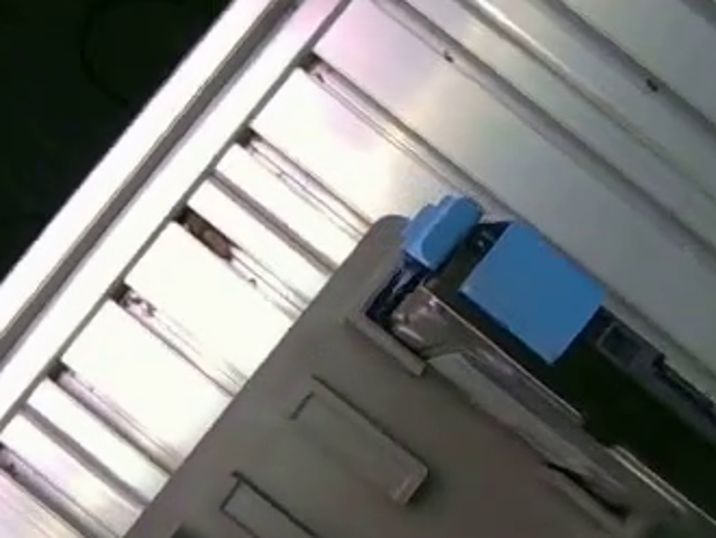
How far away from the viewer does the spot at (478, 235) sit in mm?
Answer: About 190 mm.
how far the spot at (500, 408) from the spot at (181, 311)
I need it in mm.
Answer: About 137 mm.
Can you tell how far the spot at (500, 408) is from the camera in mm?
Answer: About 272 mm.
How far away does the spot at (181, 311) sit from the point where this was shot in mm?
Answer: About 342 mm.
How far does the spot at (365, 270) lie from the point of view of this shot in mm?
Answer: About 336 mm.
Please compare the spot at (226, 447) and the spot at (53, 126) and say which is nearer to the camera.
Answer: The spot at (226, 447).
